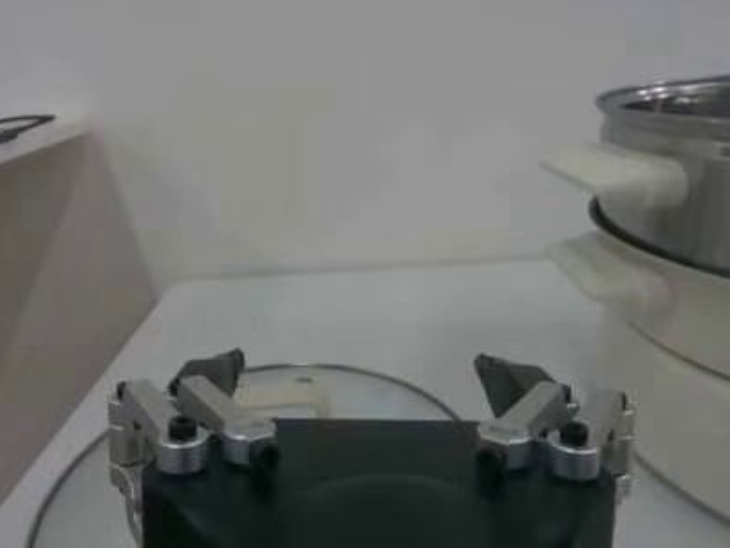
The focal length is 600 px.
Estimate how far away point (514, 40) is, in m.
0.65
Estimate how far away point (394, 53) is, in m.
0.66
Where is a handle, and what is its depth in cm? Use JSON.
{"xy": [627, 176], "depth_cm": 29.0}
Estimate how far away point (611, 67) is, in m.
0.65
